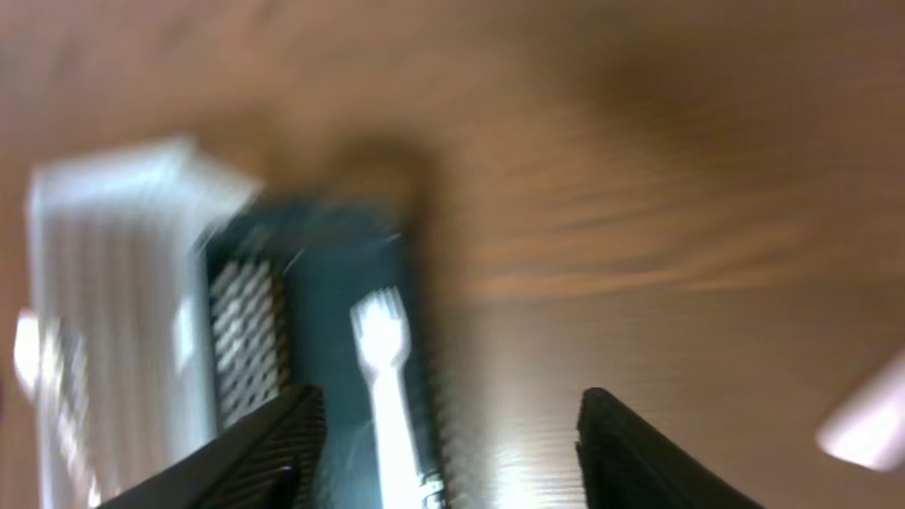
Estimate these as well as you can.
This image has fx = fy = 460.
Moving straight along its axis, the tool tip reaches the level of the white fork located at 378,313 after 21 centimetres.
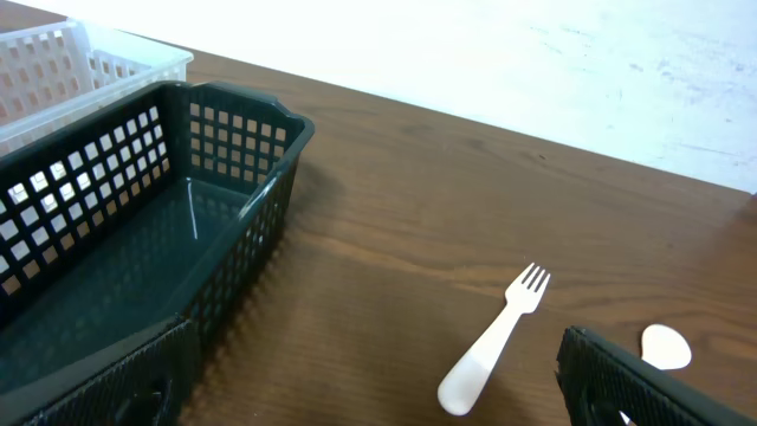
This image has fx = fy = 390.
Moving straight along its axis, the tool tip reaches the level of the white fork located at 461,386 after 10 centimetres.
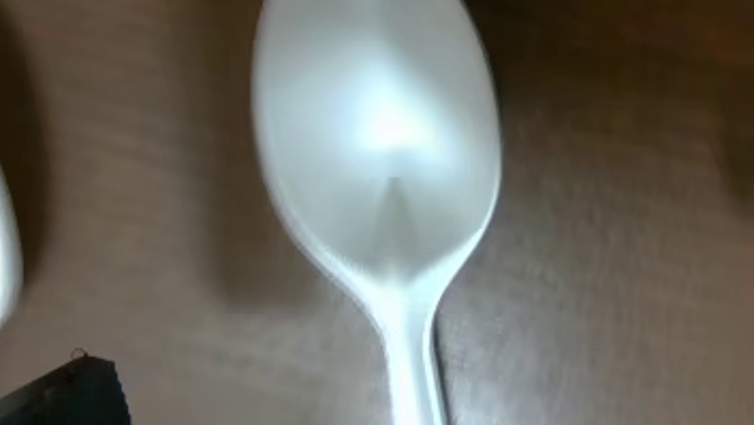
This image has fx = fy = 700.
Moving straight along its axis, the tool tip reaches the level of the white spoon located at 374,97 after 3 centimetres.
